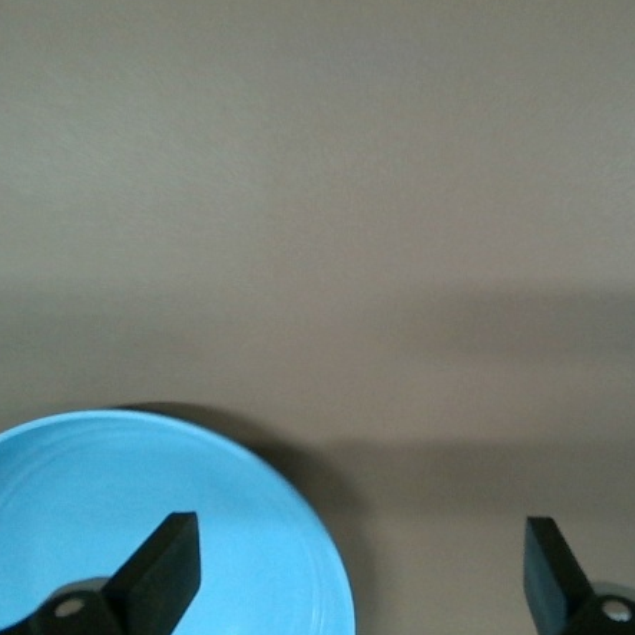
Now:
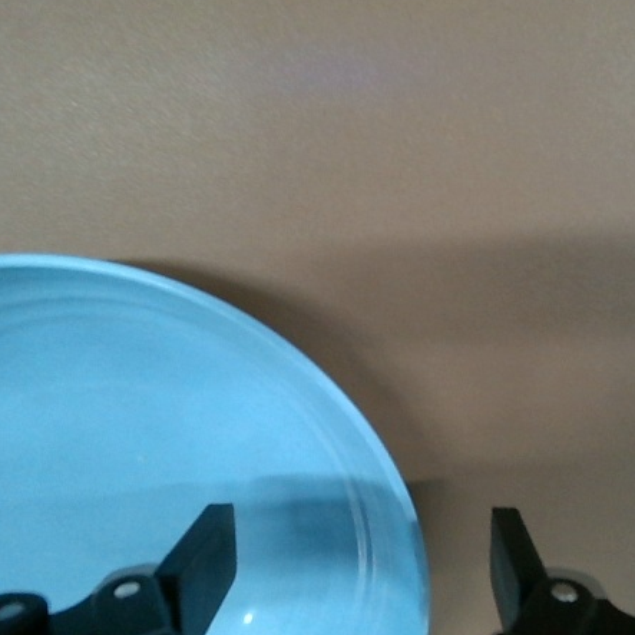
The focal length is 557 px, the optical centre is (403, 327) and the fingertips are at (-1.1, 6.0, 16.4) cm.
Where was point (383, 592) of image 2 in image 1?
[331, 618]
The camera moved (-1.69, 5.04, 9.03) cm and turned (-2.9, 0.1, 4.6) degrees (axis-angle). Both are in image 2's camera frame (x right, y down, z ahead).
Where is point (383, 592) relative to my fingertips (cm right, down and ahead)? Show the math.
Same point in image 1: (331, 618)
Lens distortion: small
Corrected for the turn = (331, 618) rotated by (2.9, -0.1, -4.6) degrees = (354, 588)
Shift in x = 354 − 383 = -29 px
Pixels from centre = 354 − 403 = -49 px
Depth = (focal length × move right − pixels from centre × move ahead) ÷ shift = (557 × (-1.69) − (-49) × 9.03) ÷ (-29) = (-941.33 − (-442.47)) ÷ (-29) = -498.86 ÷ (-29) = 17.2 cm
Right of the camera = (x − centre x) × depth ÷ focal length = (383 − 403) × 17.2 ÷ 557 = -0.6 cm
Down from the camera = (y − centre y) × depth ÷ focal length = (592 − 327) × 17.2 ÷ 557 = 8.2 cm
Offset = (right, down, depth) − fingertips = (-0.6, 8.2, 17.2) − (-1.1, 6.0, 16.4) = (0.5, 2.2, 0.8) cm
Between the fingers? no
